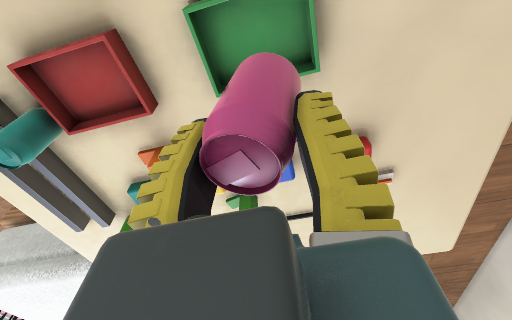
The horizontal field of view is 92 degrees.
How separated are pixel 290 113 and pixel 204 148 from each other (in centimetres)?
4.4

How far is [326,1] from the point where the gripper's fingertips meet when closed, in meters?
0.22

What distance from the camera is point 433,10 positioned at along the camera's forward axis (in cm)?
27.7

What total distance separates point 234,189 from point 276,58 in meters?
0.08

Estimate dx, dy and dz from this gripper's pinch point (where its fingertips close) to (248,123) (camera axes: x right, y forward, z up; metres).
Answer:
(-0.004, -0.040, -0.001)

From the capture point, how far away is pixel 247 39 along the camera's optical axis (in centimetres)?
29.0

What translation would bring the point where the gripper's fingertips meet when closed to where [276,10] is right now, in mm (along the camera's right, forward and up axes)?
(22, 130, 148)

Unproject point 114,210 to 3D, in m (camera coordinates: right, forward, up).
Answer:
(-0.285, 0.497, -0.102)

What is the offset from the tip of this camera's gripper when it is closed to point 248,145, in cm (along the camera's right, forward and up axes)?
(-0.4, -3.7, -1.0)

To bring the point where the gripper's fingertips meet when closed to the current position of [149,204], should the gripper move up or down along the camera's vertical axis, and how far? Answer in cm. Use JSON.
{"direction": "down", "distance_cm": 3.3}

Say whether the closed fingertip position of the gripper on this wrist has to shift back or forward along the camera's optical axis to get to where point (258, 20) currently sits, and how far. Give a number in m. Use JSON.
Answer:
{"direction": "forward", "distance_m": 0.136}

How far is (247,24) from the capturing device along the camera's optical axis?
11.02 inches

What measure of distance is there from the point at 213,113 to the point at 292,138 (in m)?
0.04

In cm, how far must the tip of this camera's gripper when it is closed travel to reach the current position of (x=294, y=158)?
27.9

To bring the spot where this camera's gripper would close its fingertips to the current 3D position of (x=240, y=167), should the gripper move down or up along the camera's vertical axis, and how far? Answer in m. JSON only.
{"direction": "down", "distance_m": 0.020}

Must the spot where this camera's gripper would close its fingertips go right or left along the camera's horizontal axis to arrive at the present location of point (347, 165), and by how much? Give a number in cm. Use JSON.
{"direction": "right", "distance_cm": 3.0}

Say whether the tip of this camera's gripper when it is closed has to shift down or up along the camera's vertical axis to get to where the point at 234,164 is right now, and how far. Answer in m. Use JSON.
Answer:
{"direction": "down", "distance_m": 0.018}

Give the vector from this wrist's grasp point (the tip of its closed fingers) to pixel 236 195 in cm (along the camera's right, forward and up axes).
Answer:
(-3.7, 32.6, -8.4)

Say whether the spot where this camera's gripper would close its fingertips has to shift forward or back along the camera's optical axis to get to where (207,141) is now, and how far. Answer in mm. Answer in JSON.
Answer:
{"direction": "back", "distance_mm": 39}

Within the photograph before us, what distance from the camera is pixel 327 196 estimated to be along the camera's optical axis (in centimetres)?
7.6
